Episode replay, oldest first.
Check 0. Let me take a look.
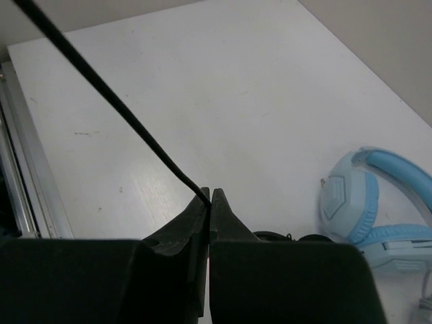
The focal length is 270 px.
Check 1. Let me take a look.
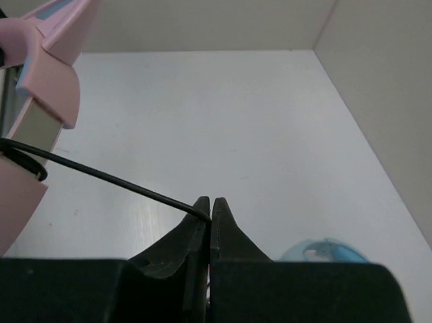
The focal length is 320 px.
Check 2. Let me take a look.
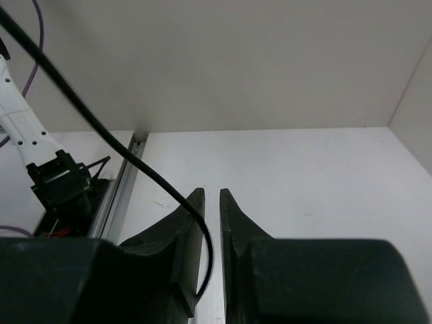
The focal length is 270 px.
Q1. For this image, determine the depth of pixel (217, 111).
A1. 71.1 centimetres.

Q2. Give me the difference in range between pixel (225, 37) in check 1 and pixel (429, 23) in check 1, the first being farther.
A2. 23.2 centimetres.

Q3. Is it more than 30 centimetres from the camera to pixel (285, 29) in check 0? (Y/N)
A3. Y.

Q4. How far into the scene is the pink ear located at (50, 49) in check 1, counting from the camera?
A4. 16.9 centimetres.

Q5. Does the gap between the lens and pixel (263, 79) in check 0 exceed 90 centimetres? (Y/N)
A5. N.

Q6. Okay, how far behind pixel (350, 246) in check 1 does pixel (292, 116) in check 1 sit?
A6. 15.5 centimetres.

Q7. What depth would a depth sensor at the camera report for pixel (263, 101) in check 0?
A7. 52.9 centimetres.

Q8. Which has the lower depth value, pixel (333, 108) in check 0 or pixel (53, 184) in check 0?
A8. Pixel (53, 184) in check 0.

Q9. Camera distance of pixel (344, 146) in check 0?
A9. 50.2 centimetres.

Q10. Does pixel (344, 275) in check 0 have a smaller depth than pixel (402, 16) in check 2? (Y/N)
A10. Y.

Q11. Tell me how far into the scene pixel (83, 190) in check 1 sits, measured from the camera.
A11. 53.4 centimetres.

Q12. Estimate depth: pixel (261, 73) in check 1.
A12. 77.3 centimetres.

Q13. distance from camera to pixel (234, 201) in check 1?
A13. 56.8 centimetres.

